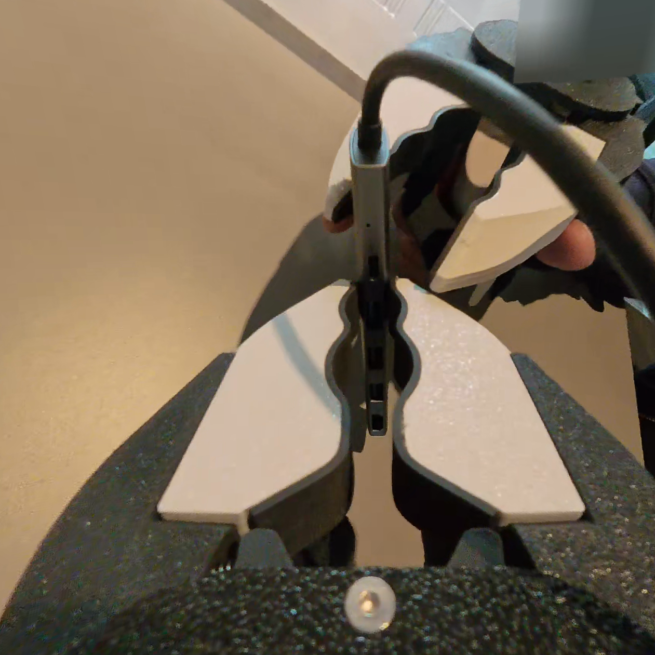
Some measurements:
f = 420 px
Depth comparison between pixel column 544, row 409 and pixel column 172, row 84: which is farther?
Pixel column 172, row 84.
Depth comparison between pixel column 423, row 113 and pixel column 431, row 378: which is farther?
Pixel column 423, row 113.
Depth comparison between pixel column 422, row 62 and pixel column 231, row 308: which is farther?
Pixel column 231, row 308.
Depth reading at pixel column 207, row 451? I need it in cm. Round it. Don't use digits.
Seven centimetres.
Distance, pixel column 231, row 308 to pixel column 207, row 451? I need it in cm. Round it. Don't use digits.
Thirteen centimetres.
